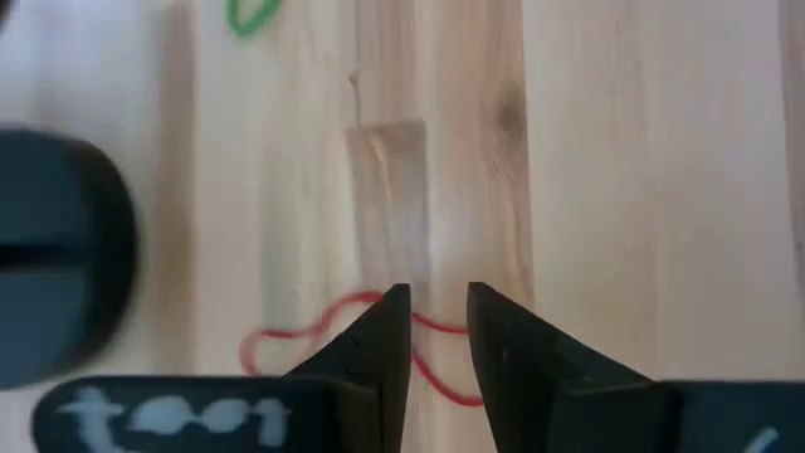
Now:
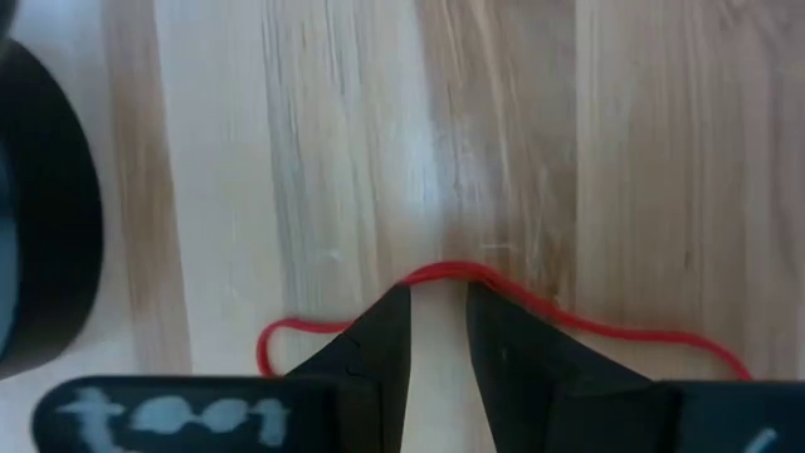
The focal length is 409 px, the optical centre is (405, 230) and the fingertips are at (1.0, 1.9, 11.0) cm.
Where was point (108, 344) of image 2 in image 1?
[128, 350]
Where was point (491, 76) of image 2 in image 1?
[385, 184]
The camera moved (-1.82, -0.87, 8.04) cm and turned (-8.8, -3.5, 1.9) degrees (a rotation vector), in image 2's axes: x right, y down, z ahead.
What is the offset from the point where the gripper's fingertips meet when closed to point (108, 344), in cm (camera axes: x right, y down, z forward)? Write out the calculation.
Same point in image 1: (128, 350)
Lens distortion: small
Corrected for the turn = (128, 350) rotated by (8.8, 3.5, -1.9) degrees = (174, 289)
Disparity in x = 174 - 108 = 66 px
Pixels from centre = 174 - 405 = -231 px
Depth = (focal length · move right - pixels from centre · move ahead) / disparity = (409 · (-1.82) - (-231) · 8.04) / 66 = (-744.38 - (-1857.24)) / 66 = 1112.86 / 66 = 16.9 cm
Right of the camera ≈ -12.4 cm
Down from the camera ≈ 4.8 cm
From the fingertips = (right, down, depth) - fingertips = (-12.4, 4.8, 16.9) - (1.0, 1.9, 11.0) = (-13.4, 2.9, 5.9) cm
Between the fingers? no
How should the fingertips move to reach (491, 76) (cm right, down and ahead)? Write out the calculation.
Same point in image 1: (385, 184)
Lens distortion: small
Corrected for the turn = (385, 184) rotated by (8.8, 3.5, -1.9) degrees = (407, 119)
Disparity in x = 407 - 491 = -84 px
Pixels from centre = 407 - 405 = 2 px
Depth = (focal length · move right - pixels from centre · move ahead) / disparity = (409 · (-1.82) - 2 · 8.04) / (-84) = (-744.38 - 16.08) / (-84) = -760.46 / (-84) = 9.1 cm
Right of the camera = (x - centre x) · depth / focal length = (491 - 405) · 9.1 / 409 = 1.9 cm
Down from the camera = (y - centre y) · depth / focal length = (76 - 230) · 9.1 / 409 = -3.4 cm
From the fingertips = (right, down, depth) - fingertips = (1.9, -3.4, 9.1) - (1.0, 1.9, 11.0) = (0.9, -5.3, -1.9) cm
Between the fingers? no
